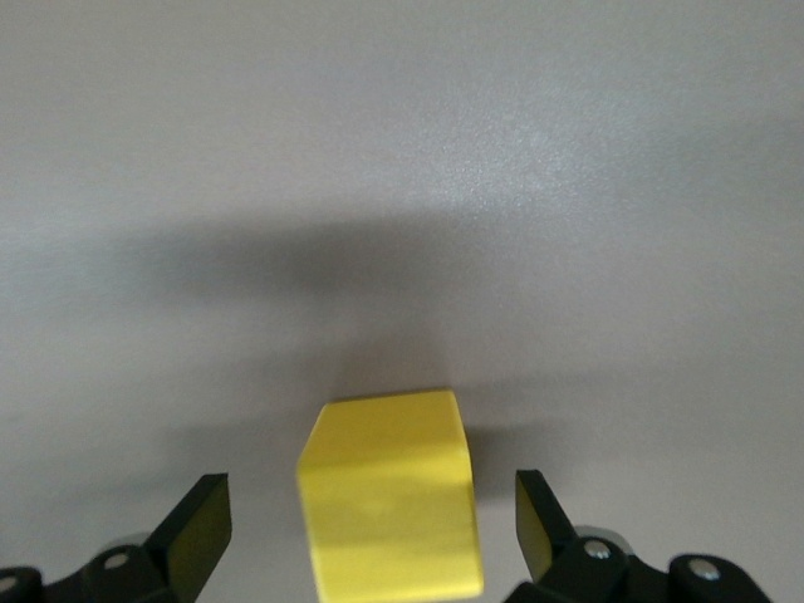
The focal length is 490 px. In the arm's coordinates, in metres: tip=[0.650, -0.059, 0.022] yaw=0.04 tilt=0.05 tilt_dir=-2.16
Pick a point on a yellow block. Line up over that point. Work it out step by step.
Yellow block: at (393, 508)
Where the gripper would land: (373, 480)
Gap right in the picture ~ 0.008 m
Gap up in the picture ~ 0.007 m (as if seen from straight overhead; perspective puts the point's pixel below the landing spot)
Picture right, in the arm's axes = (cos(yaw), sin(yaw)) = (cos(0.04), sin(0.04)) = (0.999, 0.040)
Picture up, in the arm's axes = (-sin(yaw), cos(yaw)) = (-0.040, 0.999)
Move = gap right * picture right + gap up * picture up = 0.008 * (0.999, 0.040) + 0.007 * (-0.040, 0.999) = (0.008, 0.007) m
New position = tip + move = (0.650, -0.059) + (0.008, 0.007) = (0.658, -0.052) m
Distance to move = sqrt(0.008**2 + 0.007**2) = 0.011 m
Already lined up (within 0.02 m)? 0.011 < 0.02, so yes
